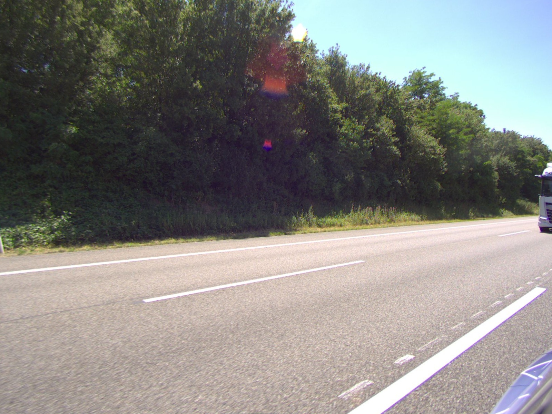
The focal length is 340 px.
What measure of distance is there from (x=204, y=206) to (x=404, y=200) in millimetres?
22614

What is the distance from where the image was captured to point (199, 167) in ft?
59.1

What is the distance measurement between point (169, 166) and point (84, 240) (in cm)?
646

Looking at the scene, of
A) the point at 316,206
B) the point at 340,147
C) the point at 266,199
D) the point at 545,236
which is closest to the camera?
the point at 545,236

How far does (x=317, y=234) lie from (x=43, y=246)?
11207mm

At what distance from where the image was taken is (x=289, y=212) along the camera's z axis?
74.0 ft

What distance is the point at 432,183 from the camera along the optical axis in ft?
125

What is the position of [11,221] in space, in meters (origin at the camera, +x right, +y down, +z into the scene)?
(-9.49, 0.50, 11.81)

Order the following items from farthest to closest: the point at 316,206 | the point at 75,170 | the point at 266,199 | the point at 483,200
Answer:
the point at 483,200 > the point at 316,206 > the point at 266,199 > the point at 75,170

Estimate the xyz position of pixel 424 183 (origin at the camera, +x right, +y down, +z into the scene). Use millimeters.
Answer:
(15625, -2397, 37000)

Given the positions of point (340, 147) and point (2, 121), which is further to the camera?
point (340, 147)

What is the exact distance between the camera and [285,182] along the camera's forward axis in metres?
26.6

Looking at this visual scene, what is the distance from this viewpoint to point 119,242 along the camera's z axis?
12037 mm

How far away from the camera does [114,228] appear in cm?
1350

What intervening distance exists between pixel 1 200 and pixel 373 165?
29417 millimetres

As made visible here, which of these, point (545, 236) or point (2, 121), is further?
point (545, 236)

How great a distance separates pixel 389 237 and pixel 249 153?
9.55 meters

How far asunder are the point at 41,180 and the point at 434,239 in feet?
56.1

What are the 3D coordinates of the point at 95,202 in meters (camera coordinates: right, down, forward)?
(-8.03, -0.18, 14.81)

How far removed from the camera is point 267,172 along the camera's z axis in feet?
74.4

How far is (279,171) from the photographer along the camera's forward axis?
910 inches

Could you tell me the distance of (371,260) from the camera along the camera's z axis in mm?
9015

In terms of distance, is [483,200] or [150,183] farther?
[483,200]
